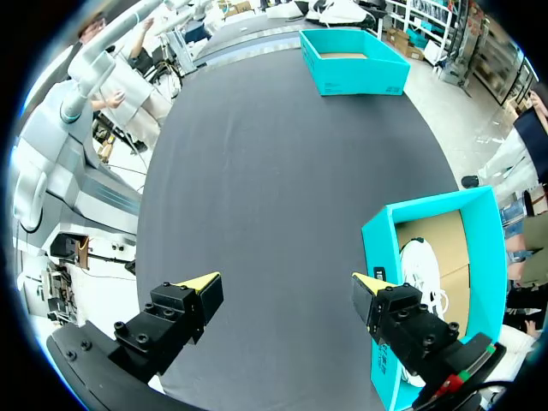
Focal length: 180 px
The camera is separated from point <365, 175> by 37.8 centimeters.
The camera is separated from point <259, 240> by 37.3 centimeters.
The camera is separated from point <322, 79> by 41.2 centimeters.
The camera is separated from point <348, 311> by 30.1 centimeters.
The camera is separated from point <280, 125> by 45.8 centimeters.
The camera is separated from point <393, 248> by 20.0 centimeters.
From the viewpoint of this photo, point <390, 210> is 21.2 centimeters away.
